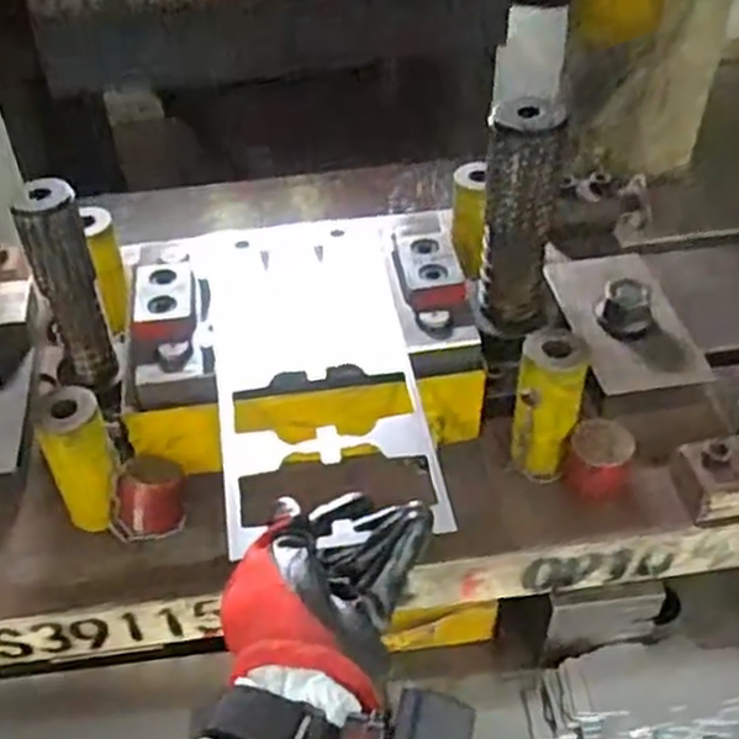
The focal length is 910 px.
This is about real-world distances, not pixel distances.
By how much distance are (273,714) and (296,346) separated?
0.943 feet

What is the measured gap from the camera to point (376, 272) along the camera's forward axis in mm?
644

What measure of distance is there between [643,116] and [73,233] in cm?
78.2

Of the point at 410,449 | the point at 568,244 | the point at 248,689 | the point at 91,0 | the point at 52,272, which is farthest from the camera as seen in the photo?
the point at 568,244

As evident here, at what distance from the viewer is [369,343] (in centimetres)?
59.5

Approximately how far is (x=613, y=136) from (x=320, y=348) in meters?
0.645

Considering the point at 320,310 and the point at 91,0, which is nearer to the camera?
the point at 91,0

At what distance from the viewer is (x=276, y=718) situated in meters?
0.350

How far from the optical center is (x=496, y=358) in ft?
2.112

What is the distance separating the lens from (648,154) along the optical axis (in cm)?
113.5

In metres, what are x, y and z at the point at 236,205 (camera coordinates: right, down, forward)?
(-0.218, -0.266, 1.496)

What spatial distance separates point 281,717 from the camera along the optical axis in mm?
350

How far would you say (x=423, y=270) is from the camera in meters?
0.620

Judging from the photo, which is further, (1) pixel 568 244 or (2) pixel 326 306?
(1) pixel 568 244

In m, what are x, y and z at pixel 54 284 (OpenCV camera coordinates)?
(-0.203, -0.055, 0.583)

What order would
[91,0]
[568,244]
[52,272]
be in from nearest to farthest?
[91,0]
[52,272]
[568,244]

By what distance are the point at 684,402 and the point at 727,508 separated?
10.4 centimetres

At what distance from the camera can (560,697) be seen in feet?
2.032

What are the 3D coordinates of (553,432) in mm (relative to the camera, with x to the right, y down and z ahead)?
(118, 41, 592)

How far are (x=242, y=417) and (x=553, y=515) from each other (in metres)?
0.218

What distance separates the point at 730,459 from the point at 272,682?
1.130ft

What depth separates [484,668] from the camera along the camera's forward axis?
0.656m

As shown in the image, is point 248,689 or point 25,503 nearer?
point 248,689
